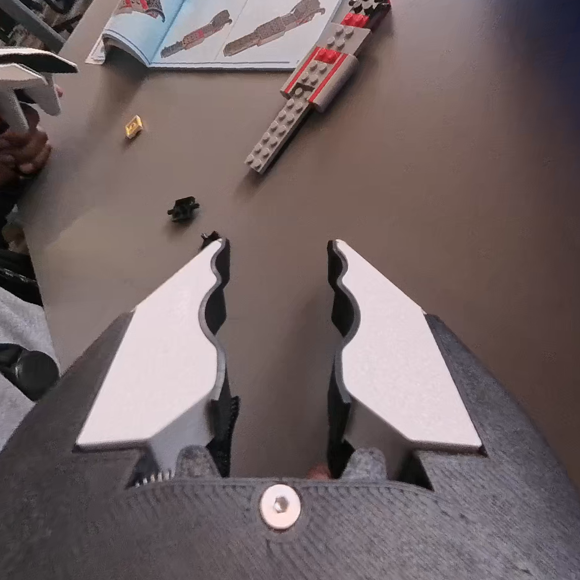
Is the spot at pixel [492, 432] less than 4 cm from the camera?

no

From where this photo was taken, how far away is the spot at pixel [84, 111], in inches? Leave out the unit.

14.5

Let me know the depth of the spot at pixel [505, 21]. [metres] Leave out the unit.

0.153

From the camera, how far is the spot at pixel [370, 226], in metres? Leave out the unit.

0.160

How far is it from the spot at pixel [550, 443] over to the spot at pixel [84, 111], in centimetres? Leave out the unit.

47.9

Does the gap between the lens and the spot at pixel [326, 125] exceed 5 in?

yes

